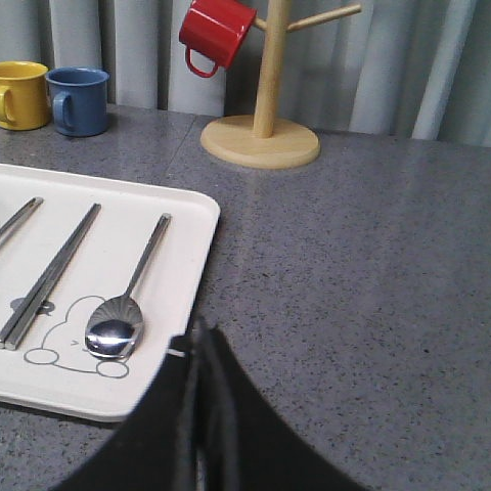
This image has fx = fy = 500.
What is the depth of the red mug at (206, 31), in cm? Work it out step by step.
Physical span ~ 6.9 cm
Edge pixels: (183, 20), (238, 48)
Span in pixels = sqrt((238 - 183)**2 + (48 - 20)**2) = 62 px
Distance = focal length * physical span / span in pixels = 500 * 6.9 / 62 = 55.6 cm
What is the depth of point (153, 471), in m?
0.065
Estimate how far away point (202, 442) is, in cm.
9.4
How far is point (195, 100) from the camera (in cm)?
73.0
